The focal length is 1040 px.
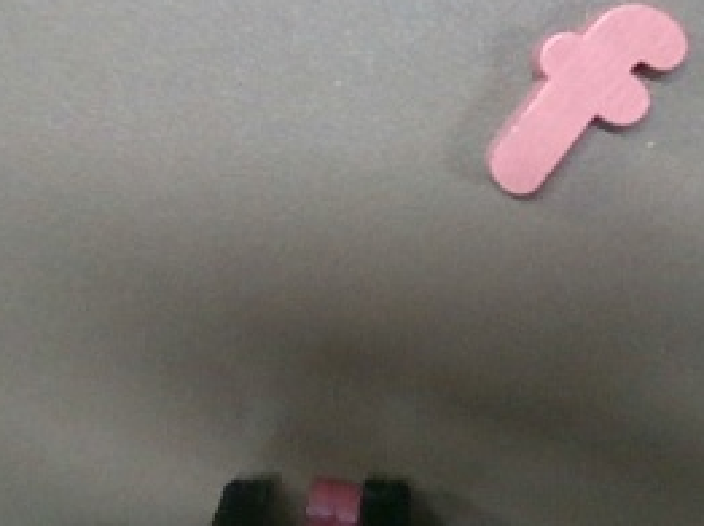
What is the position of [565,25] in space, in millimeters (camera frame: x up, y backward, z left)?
(35, -149, -31)

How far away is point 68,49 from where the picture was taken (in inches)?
6.04

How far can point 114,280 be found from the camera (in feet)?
0.526

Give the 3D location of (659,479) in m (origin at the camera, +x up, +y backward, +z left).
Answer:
(-0.033, -0.161, -0.047)

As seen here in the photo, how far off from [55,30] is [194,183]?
31mm

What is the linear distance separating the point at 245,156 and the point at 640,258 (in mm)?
61

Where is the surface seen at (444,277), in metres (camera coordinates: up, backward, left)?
(-0.002, -0.157, -0.014)

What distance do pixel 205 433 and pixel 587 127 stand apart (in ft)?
0.244

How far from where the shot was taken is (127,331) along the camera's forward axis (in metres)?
0.162

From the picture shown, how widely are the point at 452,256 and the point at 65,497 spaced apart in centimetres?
7.1

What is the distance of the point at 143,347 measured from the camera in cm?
16.2

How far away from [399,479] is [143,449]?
0.130 feet

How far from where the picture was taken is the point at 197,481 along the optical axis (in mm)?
166

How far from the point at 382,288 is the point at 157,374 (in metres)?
0.037

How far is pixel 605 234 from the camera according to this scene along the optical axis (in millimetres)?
154

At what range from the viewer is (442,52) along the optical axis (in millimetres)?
150

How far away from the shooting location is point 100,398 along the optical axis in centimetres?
16.4

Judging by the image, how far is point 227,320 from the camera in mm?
161
